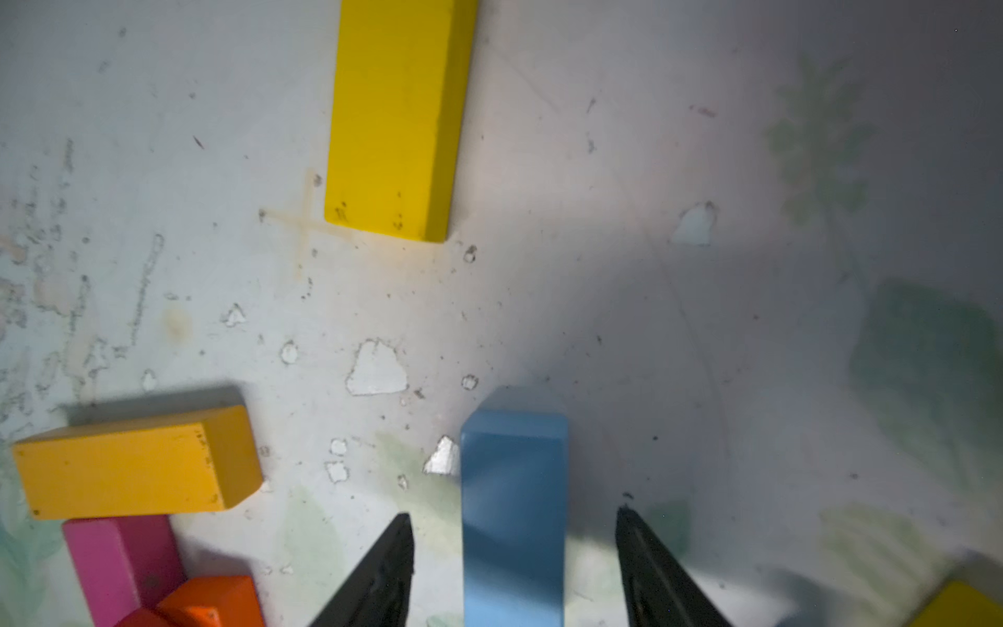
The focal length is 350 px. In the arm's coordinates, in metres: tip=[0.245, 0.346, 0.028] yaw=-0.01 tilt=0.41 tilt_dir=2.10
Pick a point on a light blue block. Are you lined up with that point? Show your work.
Light blue block: pixel (512, 476)
Where the gripper would land: (506, 519)
Error right in the picture: about 0.002 m
Error up in the picture: about 0.012 m
Picture right, in the arm's axes = (cos(yaw), sin(yaw)) = (cos(-0.01), sin(-0.01)) = (1.000, -0.010)
Picture up, in the arm's axes = (-sin(yaw), cos(yaw)) = (0.010, 1.000)
Move = error right * picture right + error up * picture up = 0.002 * (1.000, -0.010) + 0.012 * (0.010, 1.000) = (0.002, 0.012) m
New position = tip + move = (0.245, 0.346) + (0.002, 0.012) = (0.247, 0.358) m
Distance to move = sqrt(0.002^2 + 0.012^2) = 0.012 m
Lined up (within 0.02 m)? 0.012 < 0.02, so yes
